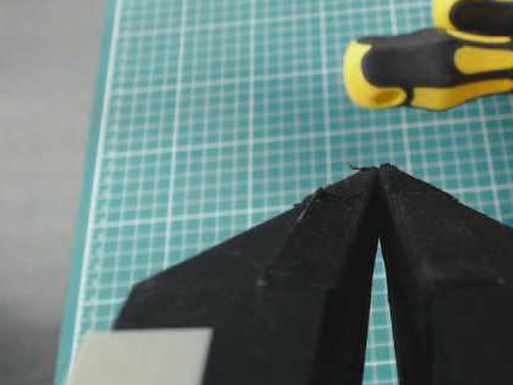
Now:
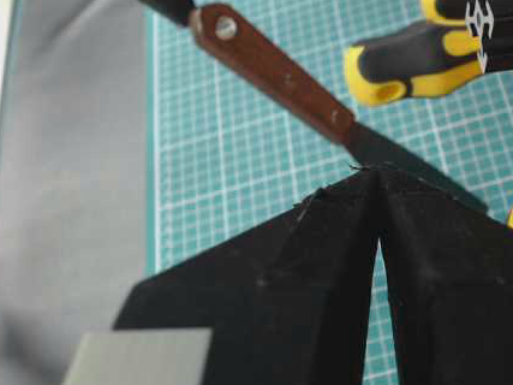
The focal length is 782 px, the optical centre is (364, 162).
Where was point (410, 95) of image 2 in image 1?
[408, 104]
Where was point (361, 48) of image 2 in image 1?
[368, 46]
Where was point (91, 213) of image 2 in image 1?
[26, 147]
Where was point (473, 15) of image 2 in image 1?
out of view
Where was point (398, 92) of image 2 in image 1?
[397, 98]
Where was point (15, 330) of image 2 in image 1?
out of view
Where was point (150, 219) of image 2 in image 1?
[90, 165]
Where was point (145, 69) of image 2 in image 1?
[107, 3]
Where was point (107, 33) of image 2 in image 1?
out of view
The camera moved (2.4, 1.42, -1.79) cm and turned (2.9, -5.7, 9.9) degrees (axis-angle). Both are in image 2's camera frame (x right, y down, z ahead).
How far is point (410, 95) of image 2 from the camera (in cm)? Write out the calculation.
Match in image 1: (408, 104)
Lens distortion: small
Without the rotation = (408, 104) rotated by (-2.9, 5.7, -9.9) degrees = (479, 130)
Shift in x = 479 − 410 = 69 px
Pixels from centre = 479 − 364 = 115 px
Depth = (focal length × move right − pixels from centre × move ahead) / shift = (782 × 2.4 − 115 × (-1.79)) / 69 = (1876.8 − (-205.85)) / 69 = 2082.65 / 69 = 30.2 cm
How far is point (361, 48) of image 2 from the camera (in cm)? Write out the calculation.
Match in image 1: (368, 46)
Lens distortion: small
Without the rotation = (368, 46) rotated by (-2.9, 5.7, -9.9) degrees = (429, 80)
Shift in x = 429 − 361 = 68 px
Pixels from centre = 429 − 364 = 65 px
Depth = (focal length × move right − pixels from centre × move ahead) / shift = (782 × 2.4 − 65 × (-1.79)) / 68 = (1876.8 − (-116.35)) / 68 = 1993.15 / 68 = 29.3 cm
